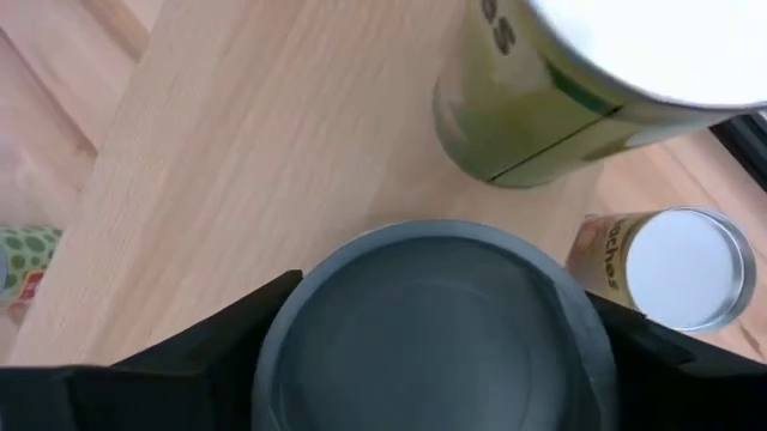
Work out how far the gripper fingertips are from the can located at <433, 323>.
About 27 mm straight-line.
